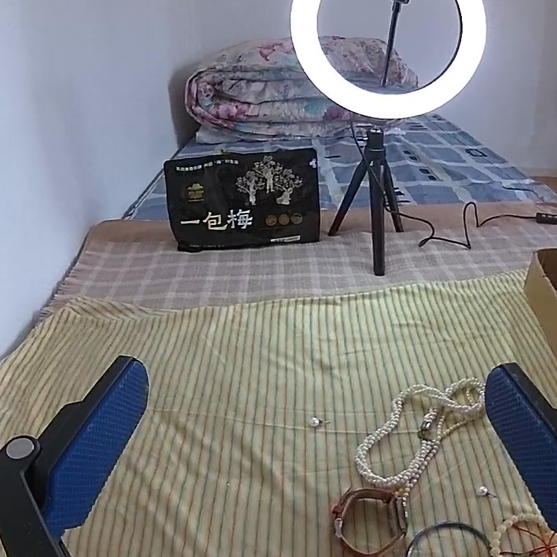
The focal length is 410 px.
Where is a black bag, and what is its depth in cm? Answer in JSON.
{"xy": [242, 206], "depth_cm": 61.0}
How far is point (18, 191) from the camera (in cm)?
44.7
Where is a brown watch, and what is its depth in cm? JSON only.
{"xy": [371, 519], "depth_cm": 26.2}
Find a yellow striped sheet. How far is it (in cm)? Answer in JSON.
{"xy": [244, 359], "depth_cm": 41.8}
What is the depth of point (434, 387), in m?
0.377
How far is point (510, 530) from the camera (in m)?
0.235
